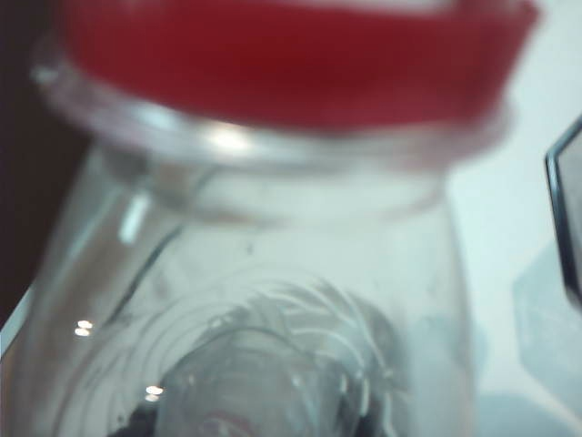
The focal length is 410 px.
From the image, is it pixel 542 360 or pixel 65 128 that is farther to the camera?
pixel 65 128

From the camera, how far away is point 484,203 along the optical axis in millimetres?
204

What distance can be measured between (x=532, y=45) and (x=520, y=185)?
8.5cm

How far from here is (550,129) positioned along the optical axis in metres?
0.199

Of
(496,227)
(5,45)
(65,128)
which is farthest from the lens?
(65,128)

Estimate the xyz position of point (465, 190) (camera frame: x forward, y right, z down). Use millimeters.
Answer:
(213, 86, -15)

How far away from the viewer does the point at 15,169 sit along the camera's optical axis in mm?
380

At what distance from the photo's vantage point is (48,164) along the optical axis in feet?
1.300

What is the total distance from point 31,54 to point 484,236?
378mm

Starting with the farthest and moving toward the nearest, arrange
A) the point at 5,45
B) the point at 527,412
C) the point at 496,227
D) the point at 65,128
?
the point at 65,128, the point at 5,45, the point at 496,227, the point at 527,412

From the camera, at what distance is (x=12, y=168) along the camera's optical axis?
0.378m

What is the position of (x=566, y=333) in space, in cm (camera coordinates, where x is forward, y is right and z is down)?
(16.2, 10.5, 4.5)

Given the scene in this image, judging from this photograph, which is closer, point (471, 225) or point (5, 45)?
point (471, 225)

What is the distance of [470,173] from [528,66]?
0.216 ft

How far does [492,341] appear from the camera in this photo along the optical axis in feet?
0.580

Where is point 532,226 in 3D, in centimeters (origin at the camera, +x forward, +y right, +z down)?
(18.6, 10.5, 0.3)

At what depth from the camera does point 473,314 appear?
186 millimetres

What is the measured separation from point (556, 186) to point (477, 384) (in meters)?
0.116

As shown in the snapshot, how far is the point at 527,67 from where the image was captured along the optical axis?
220 mm

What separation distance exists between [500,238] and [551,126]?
0.200 feet

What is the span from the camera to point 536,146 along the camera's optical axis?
200 millimetres

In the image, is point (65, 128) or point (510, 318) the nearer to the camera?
point (510, 318)

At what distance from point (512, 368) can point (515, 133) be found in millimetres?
114
